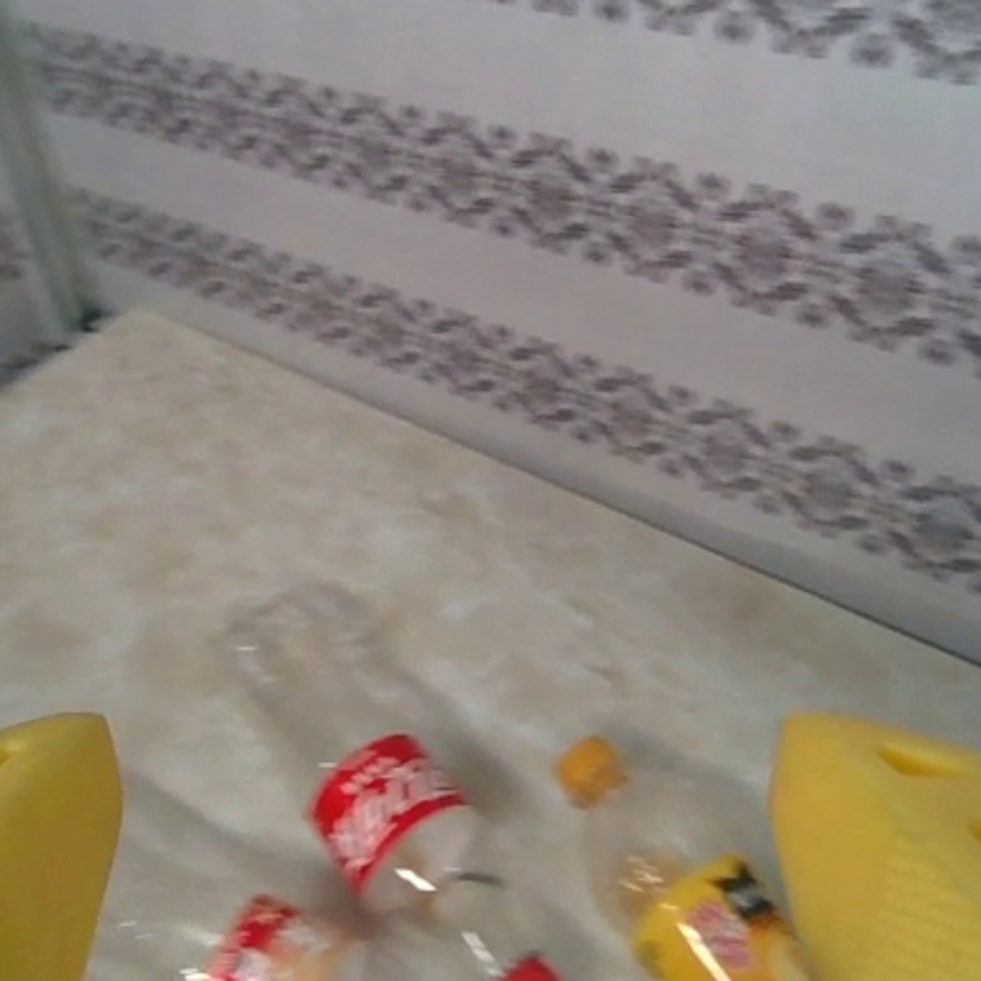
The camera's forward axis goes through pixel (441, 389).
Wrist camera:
What is the position of the red-labelled bottle in m, measured from the camera along the axes x right, y down, z forward? [-0.023, 0.180, 0.421]
